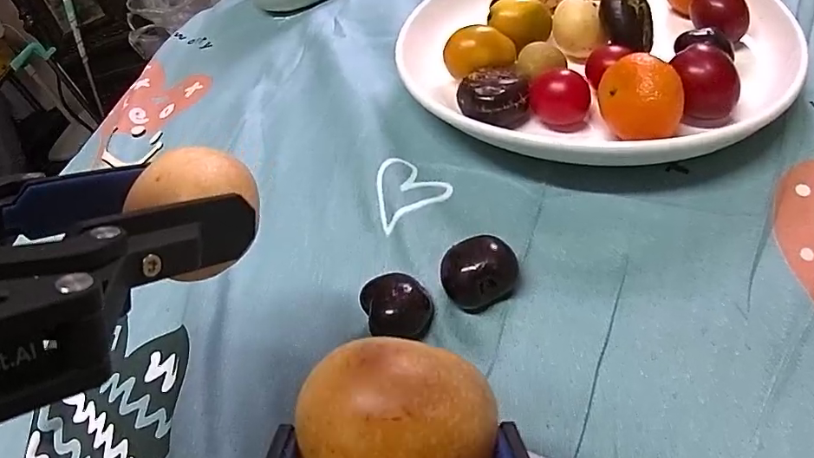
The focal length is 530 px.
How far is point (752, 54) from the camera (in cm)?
24.5
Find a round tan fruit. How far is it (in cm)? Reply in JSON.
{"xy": [395, 419], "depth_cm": 9.9}
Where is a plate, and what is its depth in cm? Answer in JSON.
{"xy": [771, 59], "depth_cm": 23.1}
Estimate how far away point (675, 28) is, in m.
0.282
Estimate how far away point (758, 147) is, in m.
0.221
